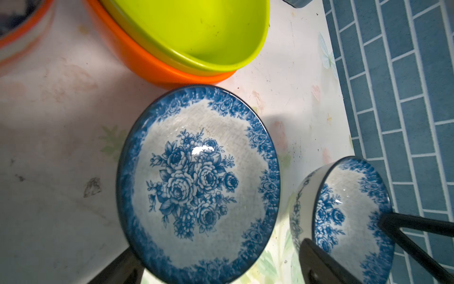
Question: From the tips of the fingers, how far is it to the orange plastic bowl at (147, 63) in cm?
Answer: 10.6 centimeters

